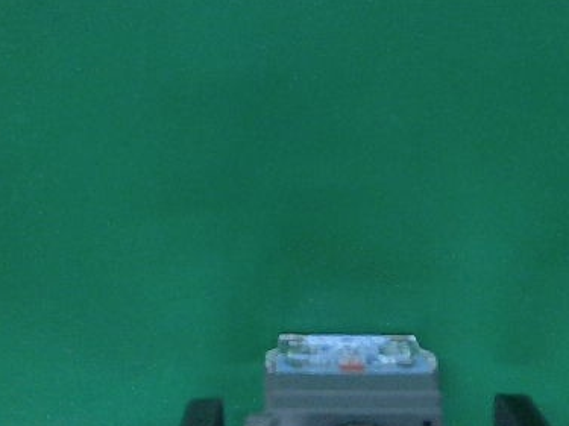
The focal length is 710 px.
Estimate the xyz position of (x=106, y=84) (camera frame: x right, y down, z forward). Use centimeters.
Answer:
(-3.9, -2.8, 15.5)

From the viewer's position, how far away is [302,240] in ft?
0.53

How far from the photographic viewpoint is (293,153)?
0.16 metres

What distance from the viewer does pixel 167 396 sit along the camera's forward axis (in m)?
0.17

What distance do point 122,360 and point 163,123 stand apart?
0.184ft

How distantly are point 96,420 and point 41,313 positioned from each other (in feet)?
0.10

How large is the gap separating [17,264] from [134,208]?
29 millimetres

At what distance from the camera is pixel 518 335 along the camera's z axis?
16.6 centimetres

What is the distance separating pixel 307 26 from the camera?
0.15m

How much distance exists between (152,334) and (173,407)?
1.9 cm

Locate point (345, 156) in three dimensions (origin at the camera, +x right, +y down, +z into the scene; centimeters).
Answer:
(1.4, -1.3, 15.9)

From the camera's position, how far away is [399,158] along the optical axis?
0.521 feet

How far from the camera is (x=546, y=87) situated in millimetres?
155

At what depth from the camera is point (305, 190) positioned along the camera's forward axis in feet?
0.53

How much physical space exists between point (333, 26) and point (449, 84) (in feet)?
0.10

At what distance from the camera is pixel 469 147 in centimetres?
15.8

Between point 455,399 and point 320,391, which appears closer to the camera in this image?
point 320,391

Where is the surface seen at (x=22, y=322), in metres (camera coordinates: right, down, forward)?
(-0.060, 0.025, 0.165)

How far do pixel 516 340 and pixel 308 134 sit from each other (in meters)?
0.07
